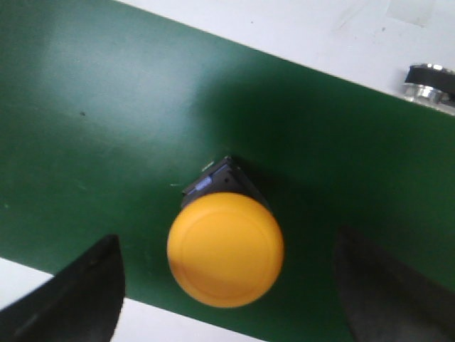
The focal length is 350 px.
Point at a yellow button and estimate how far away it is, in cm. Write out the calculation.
Position in the image: (226, 249)
Endpoints: (167, 250), (283, 250)
Size in pixels = 283 - 167 = 116 px
Actual size ≈ 3.8 cm
Distance from the camera = focal length × actual size / size in pixels = 350 × 3.8 / 116 = 11.5 cm
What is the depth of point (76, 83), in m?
0.18
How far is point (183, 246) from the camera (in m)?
0.11
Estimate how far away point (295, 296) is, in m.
0.20
